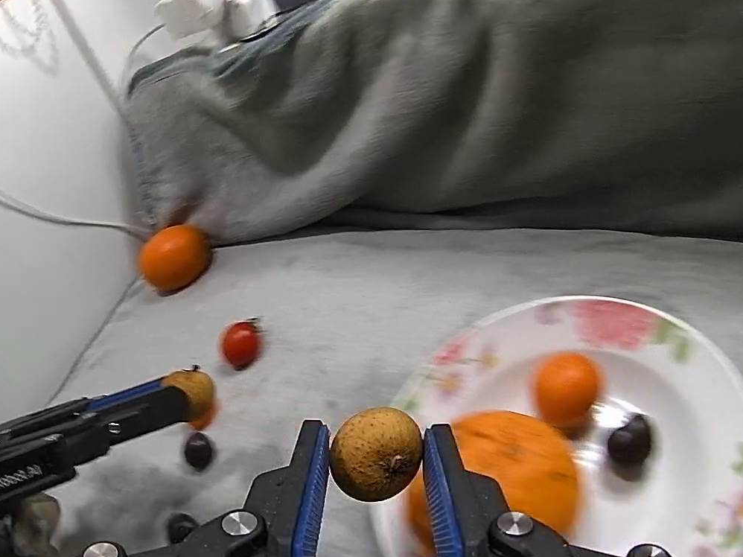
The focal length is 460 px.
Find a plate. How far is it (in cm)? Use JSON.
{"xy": [699, 497], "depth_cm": 15.0}
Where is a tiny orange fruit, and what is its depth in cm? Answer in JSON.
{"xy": [566, 386], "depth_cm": 19.5}
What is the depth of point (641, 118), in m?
0.223
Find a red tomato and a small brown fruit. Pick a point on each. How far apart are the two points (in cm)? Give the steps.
Red tomato: at (240, 339), depth ≈ 32.8 cm
Small brown fruit: at (376, 450), depth ≈ 11.6 cm
Difference across the image ≈ 9.9 cm
Depth difference = 32.8 − 11.6 = 21.2 cm
Distance = √(difference across the image² + depth difference²) = √(9.9² + 21.2²) = 23.4 cm
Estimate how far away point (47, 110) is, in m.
0.373
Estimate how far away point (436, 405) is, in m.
0.230
